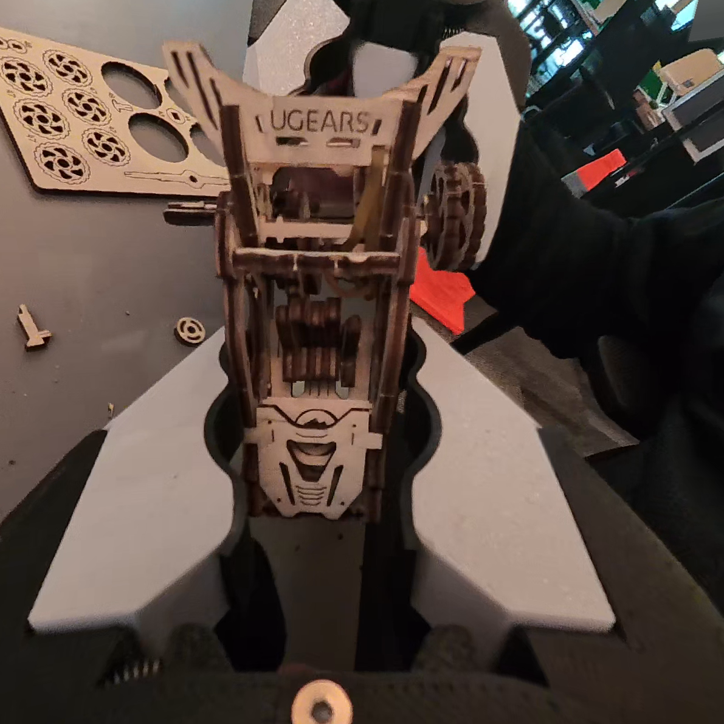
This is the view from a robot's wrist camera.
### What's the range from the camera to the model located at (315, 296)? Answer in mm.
Looks like 122 mm.

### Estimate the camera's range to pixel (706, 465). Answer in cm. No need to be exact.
Depth: 23 cm.

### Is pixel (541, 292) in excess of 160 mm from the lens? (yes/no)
Yes.

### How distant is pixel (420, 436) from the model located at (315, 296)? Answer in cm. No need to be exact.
I'd say 4 cm.

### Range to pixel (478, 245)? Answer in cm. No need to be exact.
Approximately 14 cm.

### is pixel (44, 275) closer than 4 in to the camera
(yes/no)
No.

